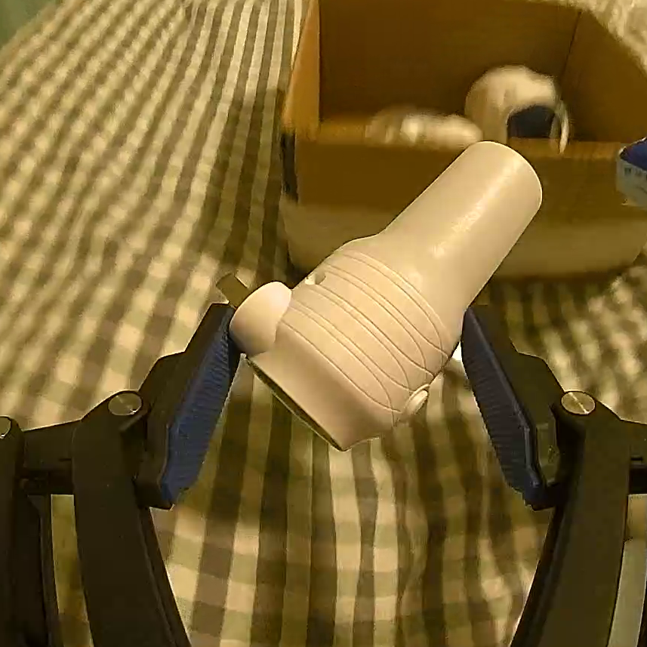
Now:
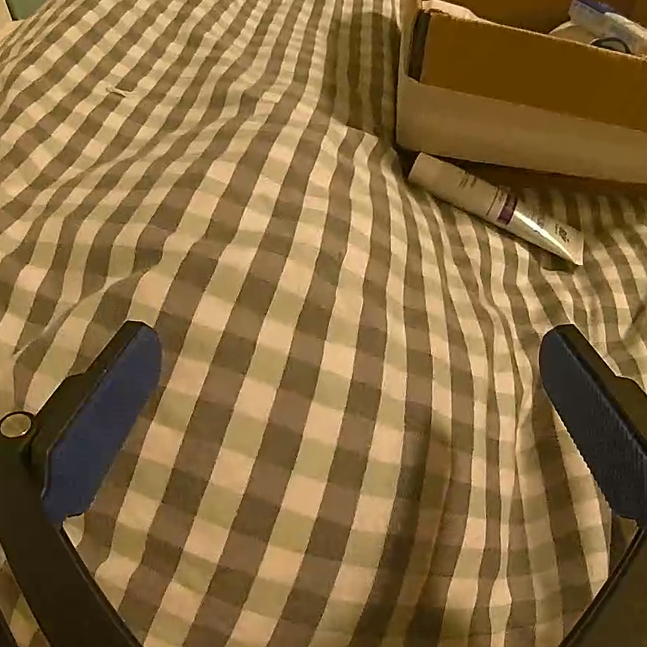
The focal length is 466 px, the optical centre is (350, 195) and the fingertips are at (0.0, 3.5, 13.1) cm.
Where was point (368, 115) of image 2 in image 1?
[255, 228]
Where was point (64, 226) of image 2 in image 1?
out of view
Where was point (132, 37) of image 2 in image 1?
[9, 170]
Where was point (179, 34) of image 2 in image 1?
[57, 158]
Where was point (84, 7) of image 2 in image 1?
out of view
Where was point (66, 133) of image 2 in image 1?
out of view
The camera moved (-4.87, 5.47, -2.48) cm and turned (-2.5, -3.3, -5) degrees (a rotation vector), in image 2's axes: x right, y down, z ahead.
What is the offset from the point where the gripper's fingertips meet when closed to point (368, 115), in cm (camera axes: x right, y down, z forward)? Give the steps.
Match in image 1: (255, 228)
Lens distortion: small
Without the rotation = (255, 228) rotated by (2.5, 3.3, 5) degrees = (281, 200)
Parallax in x = 281 - 368 = -87 px
Pixels from centre = 281 - 350 = -69 px
Depth = (focal length * move right - pixels from centre * move ahead) / parallax = (466 * (-4.87) - (-69) * (-2.48)) / (-87) = (-2269.42 - 171.12) / (-87) = -2440.54 / (-87) = 28.1 cm
Right of the camera = (x - centre x) * depth / focal length = (368 - 350) * 28.1 / 466 = 1.1 cm
Down from the camera = (y - centre y) * depth / focal length = (115 - 195) * 28.1 / 466 = -4.8 cm
Offset = (right, down, depth) - fingertips = (1.1, -4.8, 28.1) - (0.0, 3.5, 13.1) = (1.1, -8.3, 15.0) cm
Between the fingers? no
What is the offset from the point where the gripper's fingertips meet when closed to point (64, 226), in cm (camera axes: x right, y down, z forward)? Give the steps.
Match in image 1: out of view, so can't triangulate
Estimated depth ≈ 14.4 cm
Right of the camera ≈ -10.2 cm
Down from the camera ≈ 1.1 cm
Offset = (right, down, depth) - fingertips = (-10.2, 1.1, 14.4) - (0.0, 3.5, 13.1) = (-10.2, -2.4, 1.3) cm
Between the fingers? no
